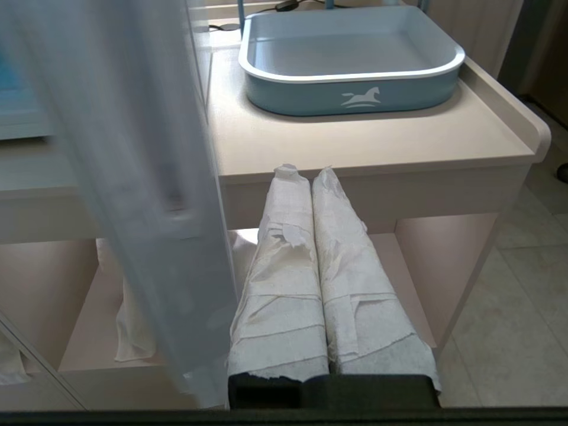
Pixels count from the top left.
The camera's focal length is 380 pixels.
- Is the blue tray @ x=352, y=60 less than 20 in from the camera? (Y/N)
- N.
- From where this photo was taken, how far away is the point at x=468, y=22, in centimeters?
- 104.1 cm.
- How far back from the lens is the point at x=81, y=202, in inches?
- 19.2 in.
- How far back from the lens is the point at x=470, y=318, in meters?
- 1.320 m.
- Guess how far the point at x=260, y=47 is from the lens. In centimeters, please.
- 78.3 cm.
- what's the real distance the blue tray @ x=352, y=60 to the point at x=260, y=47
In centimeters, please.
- 19.3 cm.
